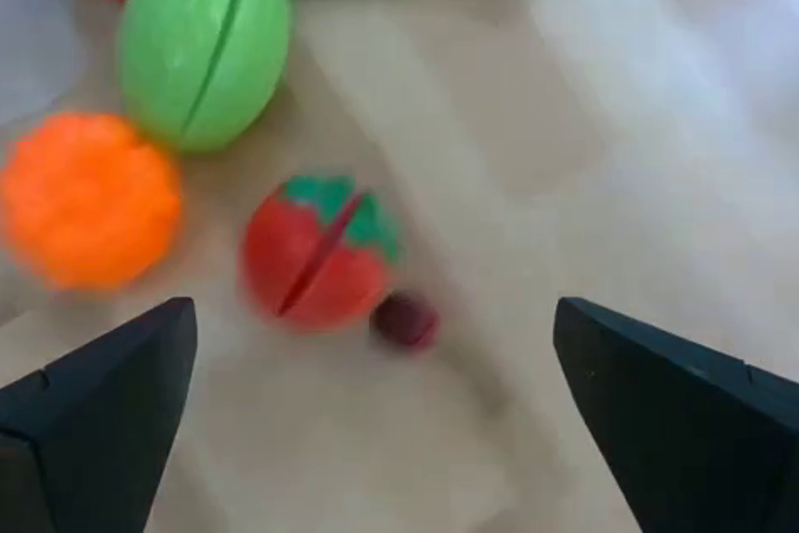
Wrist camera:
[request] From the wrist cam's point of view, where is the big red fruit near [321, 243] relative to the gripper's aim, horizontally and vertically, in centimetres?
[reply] 1.6cm left / 0.2cm up
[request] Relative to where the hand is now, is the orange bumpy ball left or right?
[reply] Left
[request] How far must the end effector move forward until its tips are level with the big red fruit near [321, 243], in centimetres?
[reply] 3.6cm
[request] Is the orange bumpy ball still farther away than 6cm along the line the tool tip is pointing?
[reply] No
